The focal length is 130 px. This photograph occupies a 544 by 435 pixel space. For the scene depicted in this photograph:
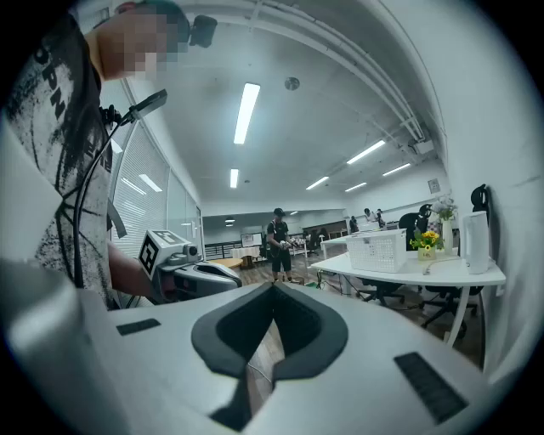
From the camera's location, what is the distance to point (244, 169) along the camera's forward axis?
4539mm

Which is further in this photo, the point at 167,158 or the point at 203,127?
the point at 203,127

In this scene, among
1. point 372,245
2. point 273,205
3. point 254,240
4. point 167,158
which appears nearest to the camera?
point 372,245

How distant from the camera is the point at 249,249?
4.235m

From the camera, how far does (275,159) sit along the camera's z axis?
4192 millimetres

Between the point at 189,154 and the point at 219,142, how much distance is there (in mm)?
970

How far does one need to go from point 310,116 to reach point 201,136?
2.671m

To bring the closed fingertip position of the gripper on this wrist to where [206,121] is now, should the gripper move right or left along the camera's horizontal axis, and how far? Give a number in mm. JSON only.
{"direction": "left", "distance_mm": 1470}

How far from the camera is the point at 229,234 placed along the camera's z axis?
6004 millimetres

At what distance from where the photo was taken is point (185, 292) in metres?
0.162

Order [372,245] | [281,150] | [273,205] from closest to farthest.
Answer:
1. [372,245]
2. [281,150]
3. [273,205]

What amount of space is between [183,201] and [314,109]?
3615 mm

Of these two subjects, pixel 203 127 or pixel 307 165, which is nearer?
pixel 203 127

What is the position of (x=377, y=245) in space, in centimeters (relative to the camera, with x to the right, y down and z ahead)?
(58.3, 14.7, 60.0)

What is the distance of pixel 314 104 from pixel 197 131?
106.85 inches

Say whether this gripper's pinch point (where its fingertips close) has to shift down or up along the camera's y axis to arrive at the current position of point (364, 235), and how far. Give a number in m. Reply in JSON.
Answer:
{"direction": "down", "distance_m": 0.073}

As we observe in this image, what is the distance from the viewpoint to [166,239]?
19.2 centimetres

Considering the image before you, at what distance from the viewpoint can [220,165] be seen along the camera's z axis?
13.131ft

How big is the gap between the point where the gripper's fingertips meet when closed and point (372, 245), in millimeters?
785

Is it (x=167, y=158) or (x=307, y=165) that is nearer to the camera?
(x=167, y=158)

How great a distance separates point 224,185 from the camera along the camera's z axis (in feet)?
17.314

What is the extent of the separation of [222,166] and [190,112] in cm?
226.4

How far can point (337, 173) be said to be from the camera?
17.601 feet

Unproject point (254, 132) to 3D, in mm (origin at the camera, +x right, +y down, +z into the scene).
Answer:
(-494, -2227, 2871)

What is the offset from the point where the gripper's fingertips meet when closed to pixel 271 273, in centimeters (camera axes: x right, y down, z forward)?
(-6.6, 151.3, 349.4)

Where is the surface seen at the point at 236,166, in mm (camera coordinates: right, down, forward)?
(-1316, -1895, 4240)

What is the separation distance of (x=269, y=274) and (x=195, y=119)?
427.6 cm
